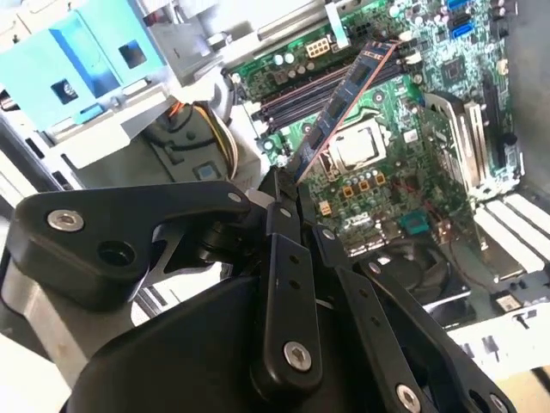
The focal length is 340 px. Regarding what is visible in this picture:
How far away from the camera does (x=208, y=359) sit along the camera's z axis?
0.203 ft

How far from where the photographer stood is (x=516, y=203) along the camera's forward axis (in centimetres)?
37.0

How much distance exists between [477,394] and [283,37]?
12.30 inches

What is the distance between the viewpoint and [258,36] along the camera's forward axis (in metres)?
0.312

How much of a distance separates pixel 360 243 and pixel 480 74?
21.5 cm

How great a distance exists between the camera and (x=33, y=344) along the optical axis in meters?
0.074

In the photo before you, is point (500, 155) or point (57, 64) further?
point (500, 155)

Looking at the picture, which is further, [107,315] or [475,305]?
[475,305]

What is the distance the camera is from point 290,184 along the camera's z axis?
0.151 meters

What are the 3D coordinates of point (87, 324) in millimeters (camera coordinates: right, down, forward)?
(-35, 22, 63)

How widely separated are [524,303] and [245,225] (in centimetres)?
26.8

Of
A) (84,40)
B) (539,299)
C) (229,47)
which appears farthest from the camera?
(229,47)

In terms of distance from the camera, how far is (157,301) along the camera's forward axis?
251mm

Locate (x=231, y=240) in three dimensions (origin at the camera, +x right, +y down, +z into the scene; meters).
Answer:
(-0.014, 0.011, 0.109)

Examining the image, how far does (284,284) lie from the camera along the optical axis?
0.263 ft

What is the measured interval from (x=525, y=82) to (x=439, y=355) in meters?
0.325

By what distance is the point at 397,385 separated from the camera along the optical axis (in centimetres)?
6.5

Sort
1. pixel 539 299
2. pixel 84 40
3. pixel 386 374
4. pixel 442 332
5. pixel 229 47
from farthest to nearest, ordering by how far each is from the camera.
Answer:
1. pixel 229 47
2. pixel 539 299
3. pixel 84 40
4. pixel 442 332
5. pixel 386 374

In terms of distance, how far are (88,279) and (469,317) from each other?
291 mm

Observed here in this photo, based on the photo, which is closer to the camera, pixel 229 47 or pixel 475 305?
pixel 475 305

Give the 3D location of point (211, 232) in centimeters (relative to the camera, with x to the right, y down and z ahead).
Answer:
(-1.9, 0.8, 10.5)

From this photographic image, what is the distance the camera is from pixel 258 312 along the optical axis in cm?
7.4

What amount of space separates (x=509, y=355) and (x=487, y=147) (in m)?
0.380
